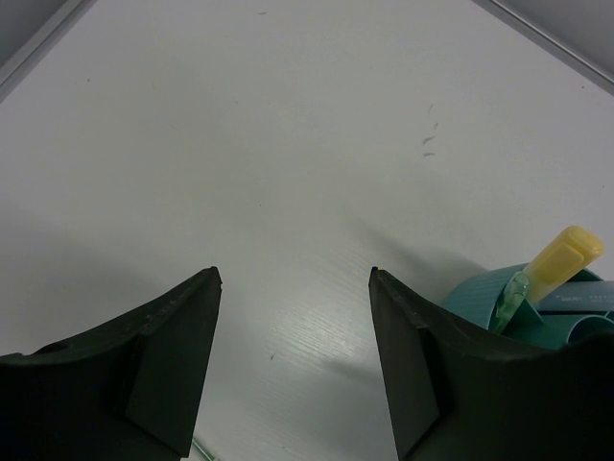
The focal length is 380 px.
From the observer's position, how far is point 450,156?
409 mm

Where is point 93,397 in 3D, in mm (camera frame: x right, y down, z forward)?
(-37, 28, 64)

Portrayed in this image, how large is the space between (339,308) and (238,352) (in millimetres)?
95

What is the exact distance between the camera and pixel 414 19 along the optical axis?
1.448ft

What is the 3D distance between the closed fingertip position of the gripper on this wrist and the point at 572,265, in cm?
18.7

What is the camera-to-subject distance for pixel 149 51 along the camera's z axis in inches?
13.85

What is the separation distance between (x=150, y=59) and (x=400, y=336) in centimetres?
35.8

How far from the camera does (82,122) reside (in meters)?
0.323

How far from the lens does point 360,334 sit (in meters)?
0.339

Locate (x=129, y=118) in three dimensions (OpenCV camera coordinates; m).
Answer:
(-0.162, -0.100, 0.333)

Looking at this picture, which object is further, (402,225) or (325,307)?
(402,225)

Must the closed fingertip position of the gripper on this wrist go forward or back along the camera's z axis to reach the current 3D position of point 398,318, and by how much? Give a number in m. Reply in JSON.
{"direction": "back", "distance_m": 0.045}

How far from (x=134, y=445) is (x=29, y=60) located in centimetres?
38.1

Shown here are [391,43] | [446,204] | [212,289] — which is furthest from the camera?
[391,43]

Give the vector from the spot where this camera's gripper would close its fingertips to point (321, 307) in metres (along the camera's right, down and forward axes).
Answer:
(0.017, 0.050, 0.187)

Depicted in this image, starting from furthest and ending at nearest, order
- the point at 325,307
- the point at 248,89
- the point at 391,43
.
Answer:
1. the point at 391,43
2. the point at 248,89
3. the point at 325,307

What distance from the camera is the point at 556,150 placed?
0.448 metres

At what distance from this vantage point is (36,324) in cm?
28.2

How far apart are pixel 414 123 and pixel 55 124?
34.4 centimetres

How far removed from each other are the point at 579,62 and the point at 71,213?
2.059ft

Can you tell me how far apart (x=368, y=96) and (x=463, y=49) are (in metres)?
0.151

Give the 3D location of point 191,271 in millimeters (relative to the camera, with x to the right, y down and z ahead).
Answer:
(-101, 34, 317)

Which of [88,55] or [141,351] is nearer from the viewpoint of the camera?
[141,351]

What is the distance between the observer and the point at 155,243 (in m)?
0.315

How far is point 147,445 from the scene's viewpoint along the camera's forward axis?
0.085m

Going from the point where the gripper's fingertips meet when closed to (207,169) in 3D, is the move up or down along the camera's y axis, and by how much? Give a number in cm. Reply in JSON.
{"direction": "up", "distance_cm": 7.4}

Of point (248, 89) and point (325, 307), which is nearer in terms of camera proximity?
point (325, 307)
